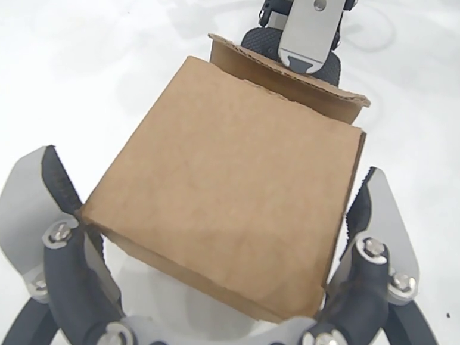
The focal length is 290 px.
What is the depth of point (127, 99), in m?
0.209
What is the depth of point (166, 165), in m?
0.103
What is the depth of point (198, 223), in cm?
9.5
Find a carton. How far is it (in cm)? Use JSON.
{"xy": [239, 133], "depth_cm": 11.2}
